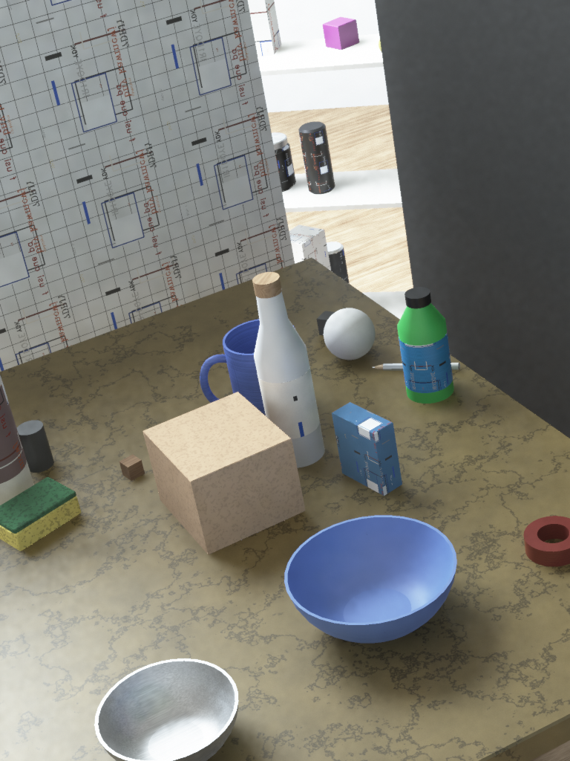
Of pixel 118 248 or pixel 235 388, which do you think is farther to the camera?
pixel 118 248

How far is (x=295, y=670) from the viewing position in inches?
52.30

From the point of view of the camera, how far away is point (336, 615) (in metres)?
1.38

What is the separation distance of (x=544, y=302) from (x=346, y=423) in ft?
1.49

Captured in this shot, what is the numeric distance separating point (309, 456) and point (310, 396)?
0.245ft

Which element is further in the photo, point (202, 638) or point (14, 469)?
point (14, 469)

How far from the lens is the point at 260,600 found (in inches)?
56.19

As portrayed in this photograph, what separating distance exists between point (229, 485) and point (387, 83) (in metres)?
0.82

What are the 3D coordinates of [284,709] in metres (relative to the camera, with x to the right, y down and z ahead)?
(0.000, 0.300, 1.286)

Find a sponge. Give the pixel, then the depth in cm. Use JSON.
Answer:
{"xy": [37, 513], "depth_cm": 157.7}

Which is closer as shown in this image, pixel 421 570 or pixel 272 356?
pixel 421 570

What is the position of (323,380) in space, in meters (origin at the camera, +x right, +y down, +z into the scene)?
(0.050, 0.000, 1.788)

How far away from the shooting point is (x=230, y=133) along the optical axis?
2080mm

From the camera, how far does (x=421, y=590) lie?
1.39 metres

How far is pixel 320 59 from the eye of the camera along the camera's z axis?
260.0cm

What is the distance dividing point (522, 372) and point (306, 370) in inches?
20.64

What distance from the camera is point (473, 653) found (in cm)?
130.8

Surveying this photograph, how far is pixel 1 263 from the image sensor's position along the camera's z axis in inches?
78.78
